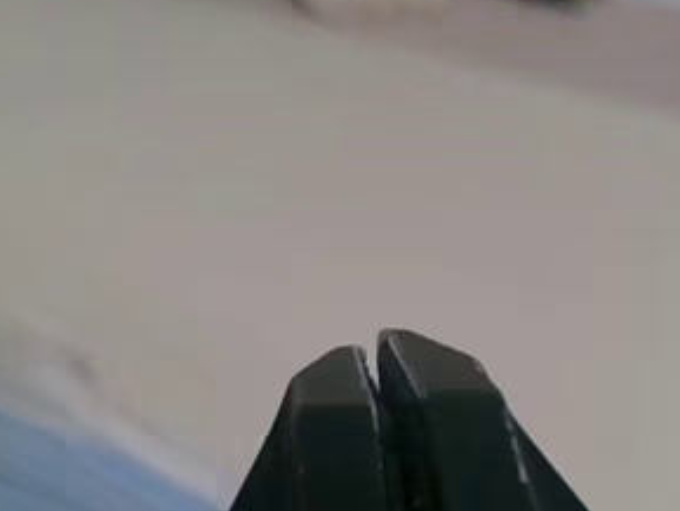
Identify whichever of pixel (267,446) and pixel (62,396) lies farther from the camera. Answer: pixel (62,396)
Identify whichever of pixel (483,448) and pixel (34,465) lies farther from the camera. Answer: pixel (34,465)
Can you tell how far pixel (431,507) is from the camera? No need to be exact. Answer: about 7 cm
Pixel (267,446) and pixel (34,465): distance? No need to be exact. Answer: about 12 cm
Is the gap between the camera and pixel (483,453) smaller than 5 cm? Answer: no
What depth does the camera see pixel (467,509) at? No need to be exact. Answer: about 7 cm
